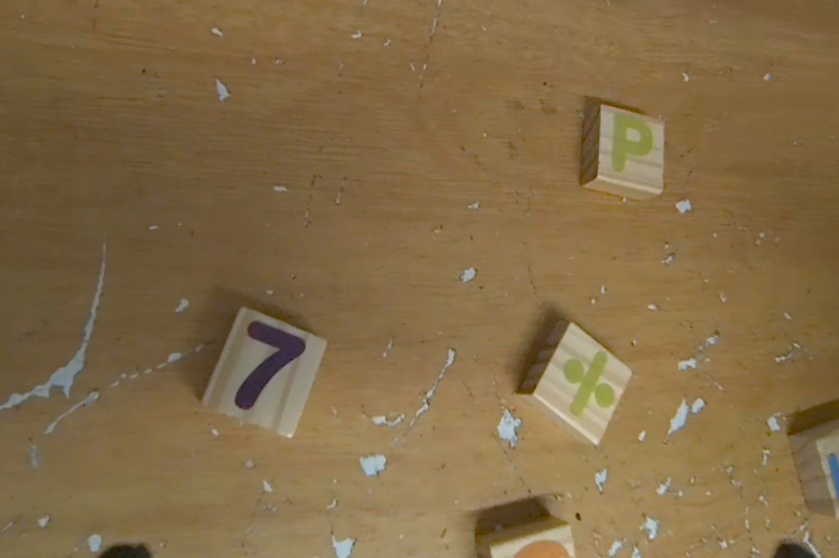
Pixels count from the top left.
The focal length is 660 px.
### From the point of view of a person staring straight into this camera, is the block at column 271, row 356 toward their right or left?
right

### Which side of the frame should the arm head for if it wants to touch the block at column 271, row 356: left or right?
left

